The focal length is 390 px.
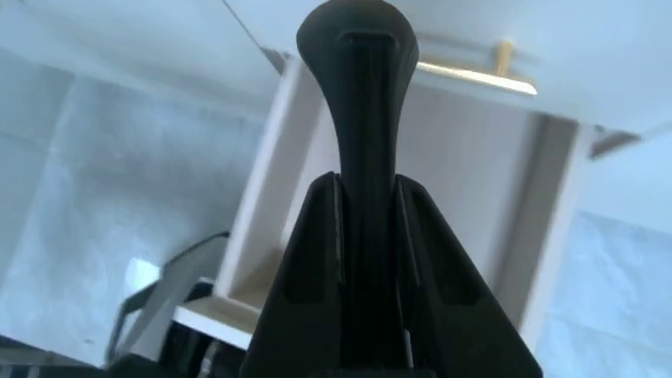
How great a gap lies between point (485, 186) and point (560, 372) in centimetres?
56.7

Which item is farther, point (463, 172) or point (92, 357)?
point (92, 357)

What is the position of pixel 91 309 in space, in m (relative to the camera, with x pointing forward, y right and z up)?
(1.081, -0.697, -0.343)

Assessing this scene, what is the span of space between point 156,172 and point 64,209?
32.4 cm

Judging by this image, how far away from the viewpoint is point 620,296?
0.802 meters

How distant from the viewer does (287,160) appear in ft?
1.781

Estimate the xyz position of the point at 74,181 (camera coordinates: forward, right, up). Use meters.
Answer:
(1.121, -0.765, 0.020)

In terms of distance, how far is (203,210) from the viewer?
1.023 m

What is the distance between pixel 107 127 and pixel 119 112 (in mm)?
57

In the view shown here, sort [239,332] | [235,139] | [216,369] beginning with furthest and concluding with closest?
[235,139]
[216,369]
[239,332]

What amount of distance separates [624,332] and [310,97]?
0.819m

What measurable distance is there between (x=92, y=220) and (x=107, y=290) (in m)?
0.204

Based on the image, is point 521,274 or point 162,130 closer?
point 521,274

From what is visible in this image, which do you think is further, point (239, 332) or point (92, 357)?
point (92, 357)

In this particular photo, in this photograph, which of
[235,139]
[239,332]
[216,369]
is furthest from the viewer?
[235,139]

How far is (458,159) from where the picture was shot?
0.549 metres

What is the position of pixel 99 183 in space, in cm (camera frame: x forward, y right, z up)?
(110.3, -68.1, 1.7)

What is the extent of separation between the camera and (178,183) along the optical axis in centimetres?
104.8

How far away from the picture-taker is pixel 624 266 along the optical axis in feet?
2.641

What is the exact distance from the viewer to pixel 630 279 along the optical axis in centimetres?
80.0

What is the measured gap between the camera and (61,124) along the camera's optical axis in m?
1.117

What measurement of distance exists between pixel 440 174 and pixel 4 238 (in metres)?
1.210

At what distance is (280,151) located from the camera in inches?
20.12
